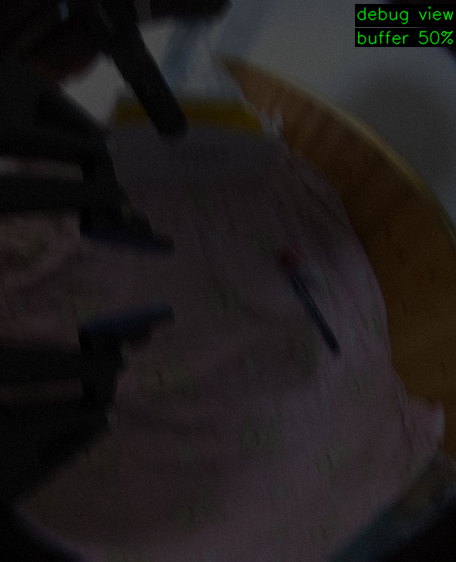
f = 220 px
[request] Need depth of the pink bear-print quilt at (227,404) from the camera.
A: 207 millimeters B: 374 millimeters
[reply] A: 207 millimeters
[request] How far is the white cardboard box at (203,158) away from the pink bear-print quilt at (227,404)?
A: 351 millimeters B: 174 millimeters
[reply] A: 351 millimeters
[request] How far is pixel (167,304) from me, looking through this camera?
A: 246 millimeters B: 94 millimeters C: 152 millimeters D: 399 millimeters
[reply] A: 246 millimeters
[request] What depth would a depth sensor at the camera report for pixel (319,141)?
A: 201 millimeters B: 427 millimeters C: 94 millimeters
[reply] B: 427 millimeters
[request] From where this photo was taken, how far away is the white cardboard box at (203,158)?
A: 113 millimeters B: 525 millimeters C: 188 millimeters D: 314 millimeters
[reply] D: 314 millimeters
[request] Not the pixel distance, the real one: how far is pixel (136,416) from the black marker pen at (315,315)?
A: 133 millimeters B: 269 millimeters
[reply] B: 269 millimeters
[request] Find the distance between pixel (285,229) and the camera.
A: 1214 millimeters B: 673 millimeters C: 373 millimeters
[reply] C: 373 millimeters
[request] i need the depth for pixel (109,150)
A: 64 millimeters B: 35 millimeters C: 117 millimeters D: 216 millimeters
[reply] A: 64 millimeters
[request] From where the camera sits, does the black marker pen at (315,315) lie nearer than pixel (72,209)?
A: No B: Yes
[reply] A: No
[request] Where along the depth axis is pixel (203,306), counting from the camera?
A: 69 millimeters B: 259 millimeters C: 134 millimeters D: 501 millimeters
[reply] B: 259 millimeters
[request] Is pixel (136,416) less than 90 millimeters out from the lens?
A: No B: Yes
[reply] A: No
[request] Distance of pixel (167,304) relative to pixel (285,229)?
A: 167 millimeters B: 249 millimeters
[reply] B: 249 millimeters
